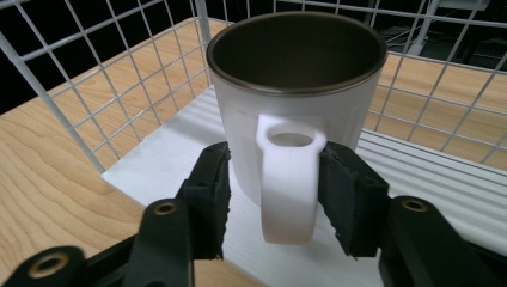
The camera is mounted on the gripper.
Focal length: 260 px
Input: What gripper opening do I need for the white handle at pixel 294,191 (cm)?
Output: approximately 1.8 cm
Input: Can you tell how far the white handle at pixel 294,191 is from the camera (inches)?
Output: approximately 3.3 in
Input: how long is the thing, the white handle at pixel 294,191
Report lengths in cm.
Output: approximately 4.5 cm
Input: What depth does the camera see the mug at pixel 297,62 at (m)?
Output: approximately 0.180 m
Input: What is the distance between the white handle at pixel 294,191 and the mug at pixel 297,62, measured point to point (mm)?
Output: approximately 122 mm
